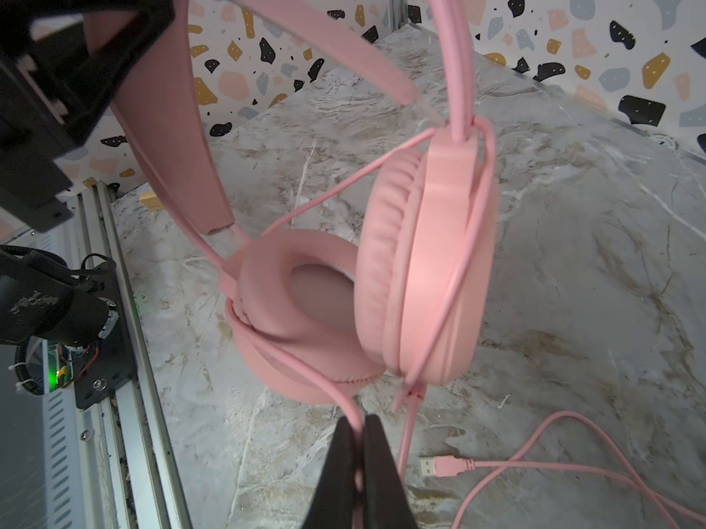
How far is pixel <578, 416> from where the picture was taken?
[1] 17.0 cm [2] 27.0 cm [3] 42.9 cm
2

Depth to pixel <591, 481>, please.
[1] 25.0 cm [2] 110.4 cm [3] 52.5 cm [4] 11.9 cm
1

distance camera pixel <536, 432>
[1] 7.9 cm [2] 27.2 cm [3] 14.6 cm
2

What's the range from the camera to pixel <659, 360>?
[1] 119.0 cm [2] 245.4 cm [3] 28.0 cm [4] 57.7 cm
3

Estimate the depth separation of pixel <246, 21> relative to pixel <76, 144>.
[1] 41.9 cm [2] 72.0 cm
1

